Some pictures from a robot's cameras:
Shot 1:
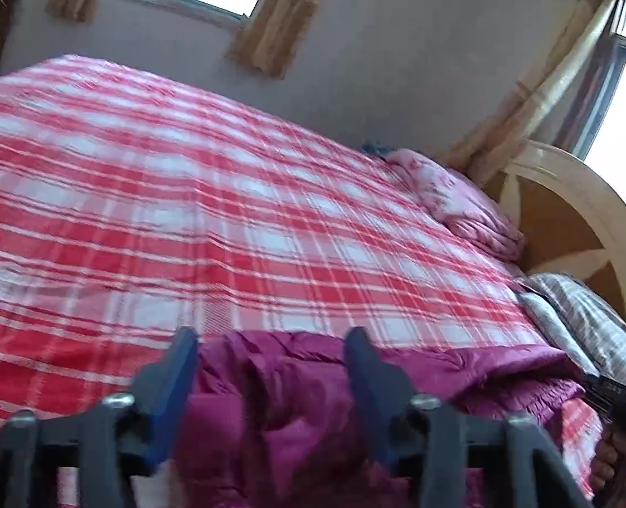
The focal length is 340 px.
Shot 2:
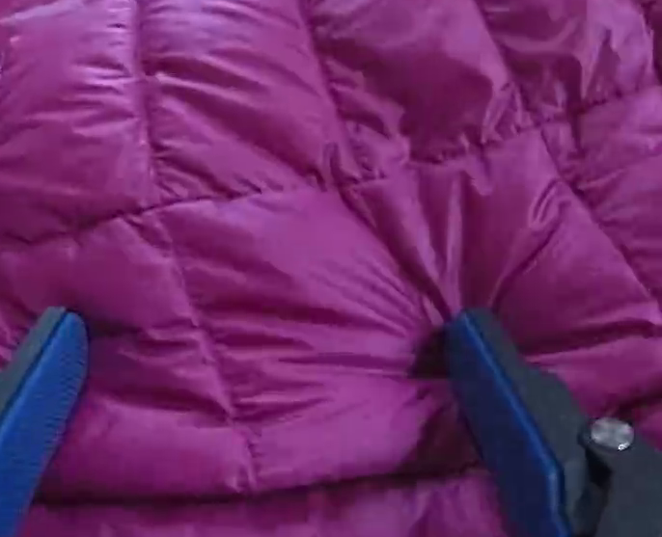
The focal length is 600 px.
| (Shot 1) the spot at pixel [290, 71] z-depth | 1870 mm. |
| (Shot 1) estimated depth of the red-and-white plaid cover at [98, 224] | 337 mm. |
